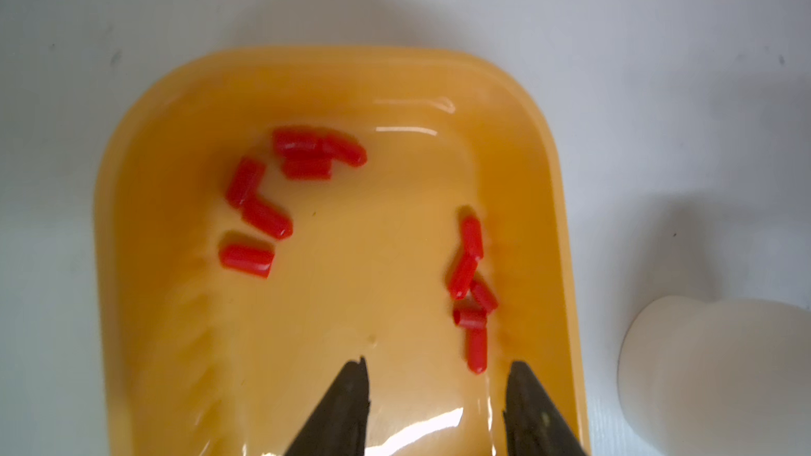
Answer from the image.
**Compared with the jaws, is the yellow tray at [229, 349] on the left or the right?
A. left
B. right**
A

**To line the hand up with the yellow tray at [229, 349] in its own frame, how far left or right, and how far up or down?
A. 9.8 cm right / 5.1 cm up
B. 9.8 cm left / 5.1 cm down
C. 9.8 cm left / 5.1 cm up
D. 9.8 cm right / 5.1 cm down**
B

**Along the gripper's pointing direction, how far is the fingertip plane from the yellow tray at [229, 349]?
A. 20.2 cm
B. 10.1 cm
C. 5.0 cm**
C

